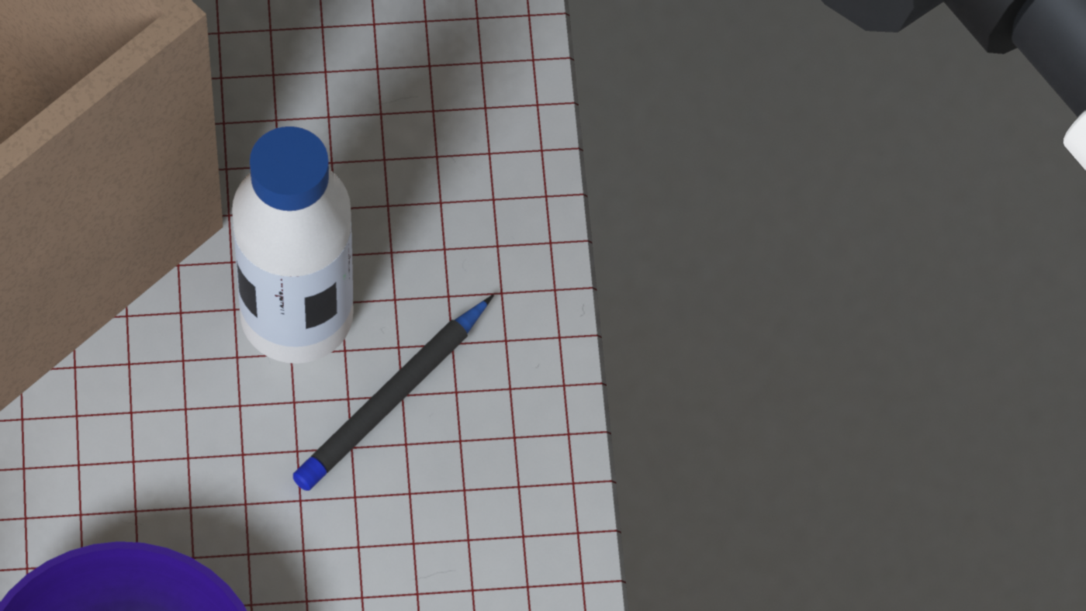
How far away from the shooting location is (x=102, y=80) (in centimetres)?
165.1

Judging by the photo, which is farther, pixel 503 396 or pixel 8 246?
pixel 503 396

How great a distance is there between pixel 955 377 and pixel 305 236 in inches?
42.57

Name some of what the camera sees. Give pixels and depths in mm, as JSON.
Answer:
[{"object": "pen", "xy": [387, 398], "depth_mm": 1773}]

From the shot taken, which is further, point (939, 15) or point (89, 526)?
point (939, 15)

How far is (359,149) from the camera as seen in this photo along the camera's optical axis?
1835 millimetres

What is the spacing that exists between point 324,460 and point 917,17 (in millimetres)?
411

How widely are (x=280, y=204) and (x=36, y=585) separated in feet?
0.574

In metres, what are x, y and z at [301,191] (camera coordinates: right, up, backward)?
(-0.092, 0.043, -1.680)

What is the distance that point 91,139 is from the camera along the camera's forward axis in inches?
65.56

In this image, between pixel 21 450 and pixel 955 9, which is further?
pixel 21 450

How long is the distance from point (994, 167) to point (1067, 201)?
0.166 ft

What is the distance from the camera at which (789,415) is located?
271.0 cm

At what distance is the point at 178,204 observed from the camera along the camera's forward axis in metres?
1.767

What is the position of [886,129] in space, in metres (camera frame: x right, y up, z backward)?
(0.218, 0.112, -2.805)

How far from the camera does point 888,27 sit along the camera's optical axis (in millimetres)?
1446

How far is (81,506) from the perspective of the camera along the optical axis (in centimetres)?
175.7

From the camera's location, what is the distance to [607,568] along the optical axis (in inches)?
68.95
